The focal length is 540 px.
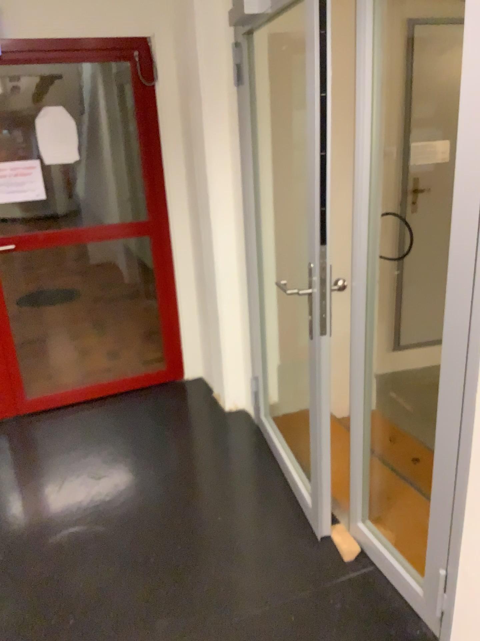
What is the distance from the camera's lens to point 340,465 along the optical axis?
2.30m

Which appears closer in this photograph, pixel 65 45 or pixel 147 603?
pixel 147 603

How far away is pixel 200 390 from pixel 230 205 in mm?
1331

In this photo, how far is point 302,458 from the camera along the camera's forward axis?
2.64 metres

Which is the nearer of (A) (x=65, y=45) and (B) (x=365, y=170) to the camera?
(B) (x=365, y=170)

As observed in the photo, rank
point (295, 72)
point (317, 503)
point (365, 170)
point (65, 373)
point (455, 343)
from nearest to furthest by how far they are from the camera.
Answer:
point (455, 343) < point (365, 170) < point (317, 503) < point (295, 72) < point (65, 373)

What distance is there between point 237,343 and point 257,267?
1.48ft

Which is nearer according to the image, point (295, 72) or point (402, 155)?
point (295, 72)

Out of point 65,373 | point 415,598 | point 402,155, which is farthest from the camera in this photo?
point 65,373

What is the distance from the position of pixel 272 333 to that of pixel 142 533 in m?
1.24

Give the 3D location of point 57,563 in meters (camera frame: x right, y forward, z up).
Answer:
(-0.72, 2.14, -0.99)

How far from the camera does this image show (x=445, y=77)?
10.8ft

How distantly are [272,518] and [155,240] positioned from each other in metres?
1.81

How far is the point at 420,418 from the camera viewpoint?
3469mm

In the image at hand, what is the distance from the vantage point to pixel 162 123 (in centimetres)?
317

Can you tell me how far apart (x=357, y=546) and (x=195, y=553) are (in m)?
0.64

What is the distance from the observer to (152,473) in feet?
8.79

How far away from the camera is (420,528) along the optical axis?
7.27 ft

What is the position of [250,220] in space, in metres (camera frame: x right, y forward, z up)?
(0.05, 2.67, 0.46)

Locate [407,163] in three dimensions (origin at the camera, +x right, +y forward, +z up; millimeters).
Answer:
(1084, 3465, 967)

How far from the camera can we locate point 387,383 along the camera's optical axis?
399 cm

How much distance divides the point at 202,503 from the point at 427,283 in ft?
7.54

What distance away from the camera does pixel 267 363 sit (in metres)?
3.05
